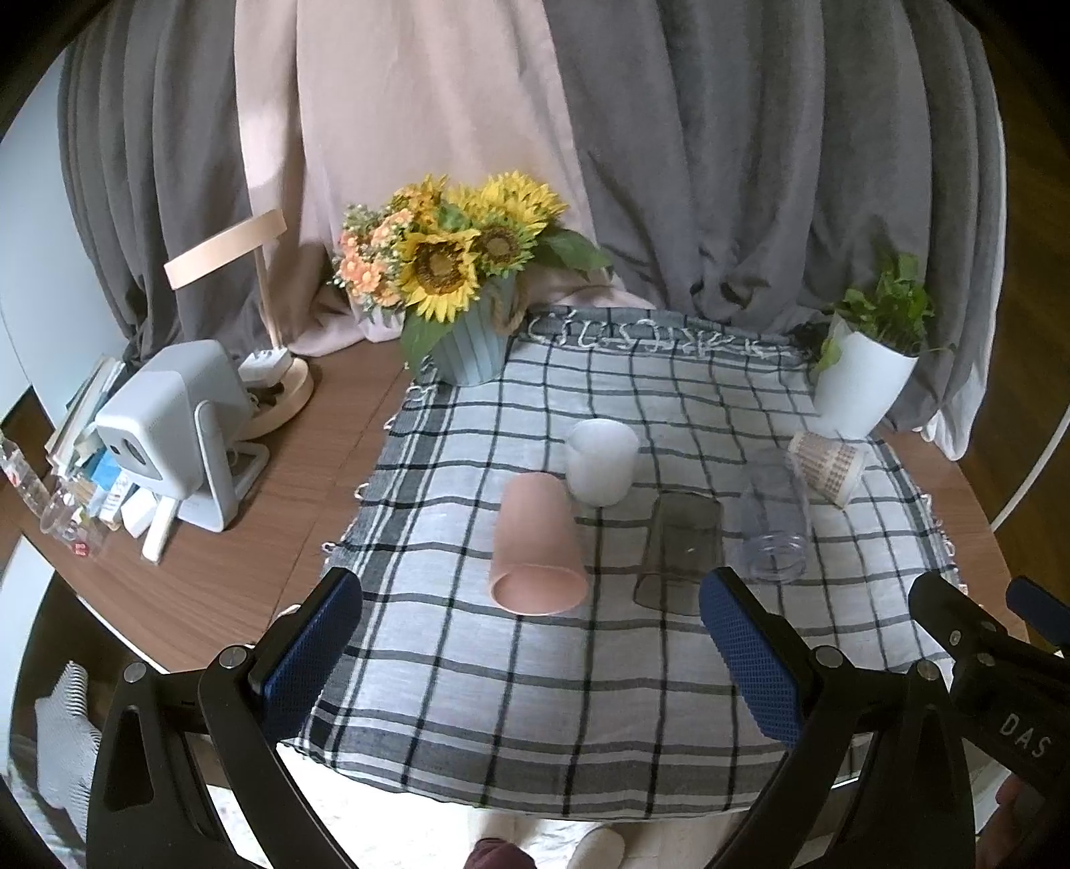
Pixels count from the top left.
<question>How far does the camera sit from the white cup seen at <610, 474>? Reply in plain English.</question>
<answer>Roughly 36.7 cm.</answer>
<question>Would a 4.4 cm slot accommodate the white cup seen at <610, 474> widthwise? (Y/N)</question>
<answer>N.</answer>
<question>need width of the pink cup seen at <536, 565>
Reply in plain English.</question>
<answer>Just about 6.5 cm.</answer>
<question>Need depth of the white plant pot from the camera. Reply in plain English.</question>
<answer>Approximately 39.3 cm.</answer>
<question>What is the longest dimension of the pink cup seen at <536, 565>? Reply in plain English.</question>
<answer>I'd guess 12.2 cm.</answer>
